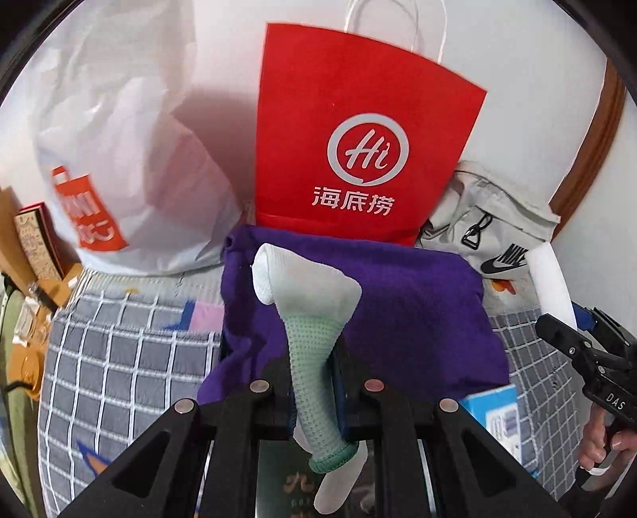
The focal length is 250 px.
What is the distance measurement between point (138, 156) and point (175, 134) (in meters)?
0.043

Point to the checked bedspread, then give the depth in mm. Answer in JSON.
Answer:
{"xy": [120, 359], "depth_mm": 193}

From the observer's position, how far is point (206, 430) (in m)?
0.063

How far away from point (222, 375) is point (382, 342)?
17.8 centimetres

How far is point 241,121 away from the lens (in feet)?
0.890

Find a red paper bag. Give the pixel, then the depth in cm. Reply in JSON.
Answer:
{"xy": [358, 144], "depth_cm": 21.3}

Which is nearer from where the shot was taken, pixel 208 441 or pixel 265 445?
pixel 208 441

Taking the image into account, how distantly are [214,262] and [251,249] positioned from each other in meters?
0.050

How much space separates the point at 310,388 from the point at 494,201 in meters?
0.364

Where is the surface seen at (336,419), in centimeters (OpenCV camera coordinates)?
(0.8, 5.5, 8.4)

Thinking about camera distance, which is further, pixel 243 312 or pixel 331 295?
pixel 243 312

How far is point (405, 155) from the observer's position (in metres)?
0.222

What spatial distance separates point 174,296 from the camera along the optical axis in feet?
0.829

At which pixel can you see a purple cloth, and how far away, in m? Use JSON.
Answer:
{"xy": [418, 311], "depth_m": 0.301}

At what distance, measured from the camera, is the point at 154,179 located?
0.148 meters

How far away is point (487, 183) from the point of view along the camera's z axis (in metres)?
0.265

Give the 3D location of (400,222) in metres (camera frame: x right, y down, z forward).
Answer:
(0.111, -0.071, 0.299)

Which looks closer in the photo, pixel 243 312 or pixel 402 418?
pixel 402 418

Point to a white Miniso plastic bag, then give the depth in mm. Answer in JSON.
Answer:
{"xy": [120, 167], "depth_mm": 122}

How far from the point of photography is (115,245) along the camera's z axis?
0.580 feet

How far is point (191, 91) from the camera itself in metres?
0.226

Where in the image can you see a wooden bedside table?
(58, 291)
